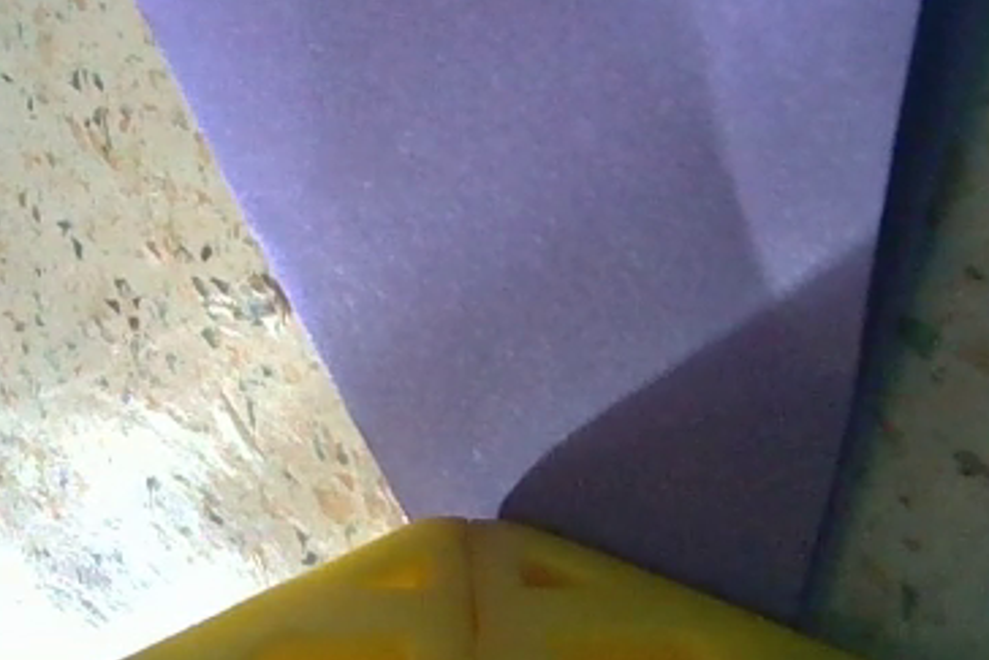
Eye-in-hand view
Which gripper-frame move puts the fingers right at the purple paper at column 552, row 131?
Right: 0.5 cm, up: 4.2 cm and forward: 0.2 cm
